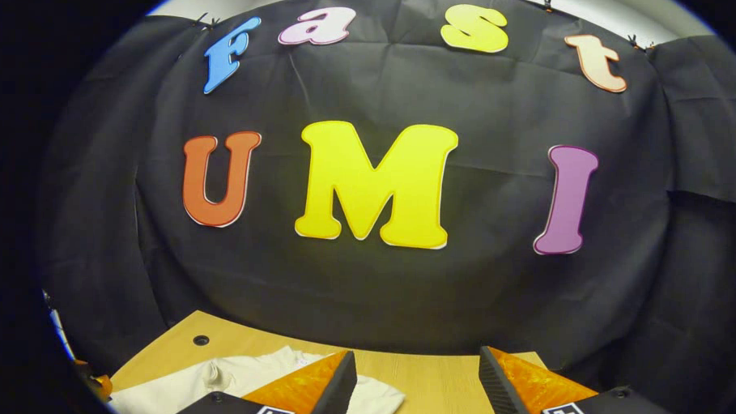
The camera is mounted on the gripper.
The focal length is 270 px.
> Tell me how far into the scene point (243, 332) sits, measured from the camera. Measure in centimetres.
66.5cm
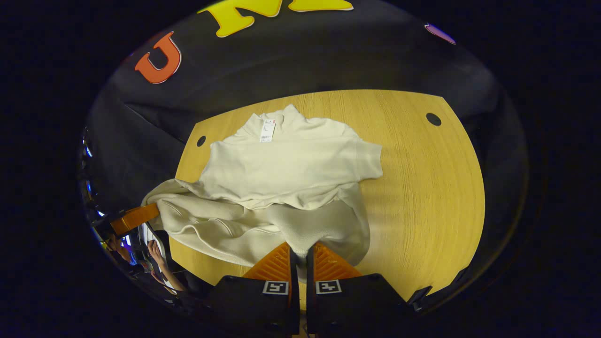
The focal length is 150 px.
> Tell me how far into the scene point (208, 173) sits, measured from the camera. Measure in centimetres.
39.6cm
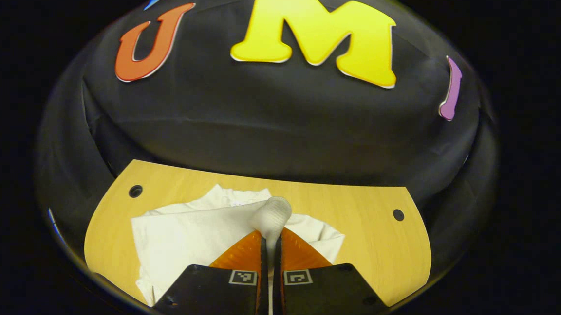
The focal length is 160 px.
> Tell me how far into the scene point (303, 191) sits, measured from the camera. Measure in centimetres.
42.6cm
